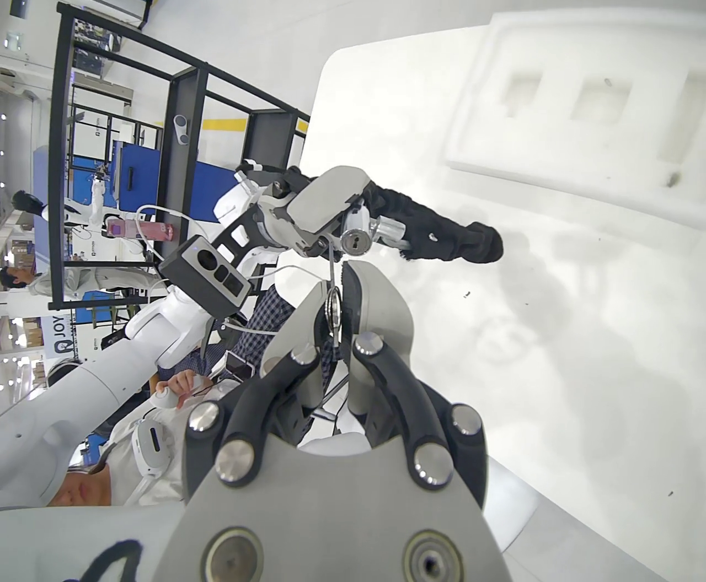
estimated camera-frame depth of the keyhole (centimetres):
16
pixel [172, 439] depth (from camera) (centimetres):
71
